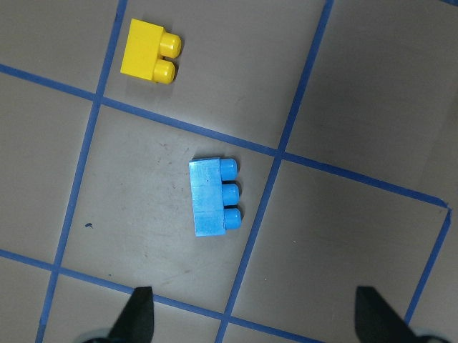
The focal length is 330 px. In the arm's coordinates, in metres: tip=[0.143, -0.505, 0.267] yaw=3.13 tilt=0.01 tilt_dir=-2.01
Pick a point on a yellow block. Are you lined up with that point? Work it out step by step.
Yellow block: at (150, 43)
Spot straight below the gripper: (240, 195)
Offset right in the image ~ -0.100 m
Offset up in the image ~ 0.186 m
Image right, in the arm's axes = (cos(yaw), sin(yaw)) = (cos(3.13), sin(3.13)) = (-1.000, 0.012)
Image up, in the arm's axes = (-sin(yaw), cos(yaw)) = (-0.012, -1.000)
Move = offset right * image right + offset up * image up = -0.100 * (-1.000, 0.012) + 0.186 * (-0.012, -1.000) = (0.098, -0.187) m
Goal = tip + move = (0.143, -0.505) + (0.098, -0.187) = (0.241, -0.692) m
Distance to move = sqrt(0.098**2 + (-0.187)**2) = 0.211 m
Lined up (within 0.02 m)? 0.211 >= 0.02, so no
